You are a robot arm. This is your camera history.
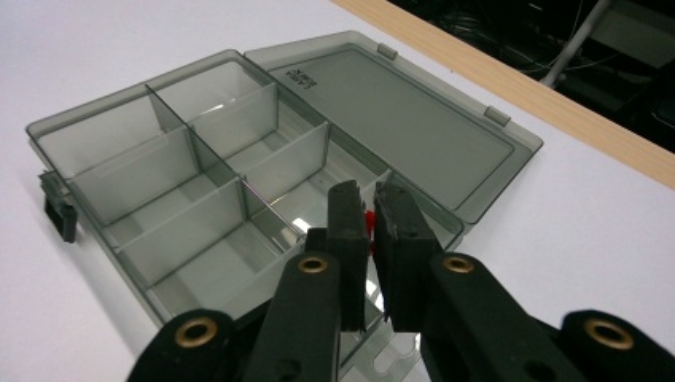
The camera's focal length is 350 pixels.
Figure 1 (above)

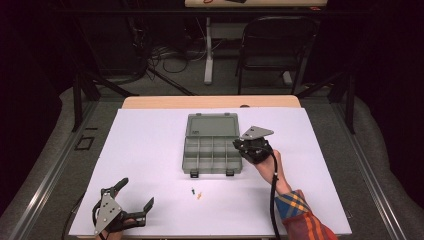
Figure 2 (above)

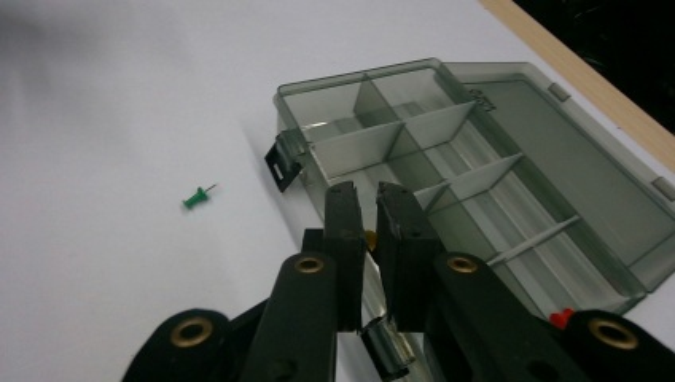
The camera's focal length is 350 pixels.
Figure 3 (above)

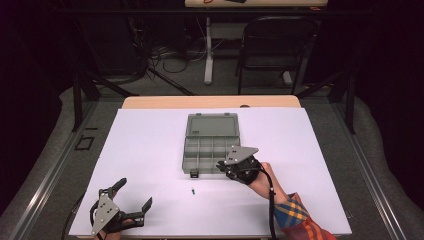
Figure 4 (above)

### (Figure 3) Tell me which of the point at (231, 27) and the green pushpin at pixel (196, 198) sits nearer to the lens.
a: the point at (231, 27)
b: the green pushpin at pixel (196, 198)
b: the green pushpin at pixel (196, 198)

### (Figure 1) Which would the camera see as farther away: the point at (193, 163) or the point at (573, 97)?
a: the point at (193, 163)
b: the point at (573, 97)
b: the point at (573, 97)

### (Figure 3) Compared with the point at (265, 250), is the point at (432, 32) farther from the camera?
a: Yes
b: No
a: Yes

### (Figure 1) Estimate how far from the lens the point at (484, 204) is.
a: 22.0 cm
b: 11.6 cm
a: 22.0 cm

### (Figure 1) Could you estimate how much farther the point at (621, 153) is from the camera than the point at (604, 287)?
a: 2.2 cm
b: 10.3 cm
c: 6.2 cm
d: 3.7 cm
b: 10.3 cm

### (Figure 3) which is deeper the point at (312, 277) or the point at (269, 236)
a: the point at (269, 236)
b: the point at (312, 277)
a: the point at (269, 236)

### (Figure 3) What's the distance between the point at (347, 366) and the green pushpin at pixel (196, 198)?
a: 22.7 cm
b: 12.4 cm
b: 12.4 cm

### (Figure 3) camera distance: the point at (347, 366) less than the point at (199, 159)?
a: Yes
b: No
a: Yes

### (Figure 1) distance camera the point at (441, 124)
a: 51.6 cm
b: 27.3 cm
b: 27.3 cm

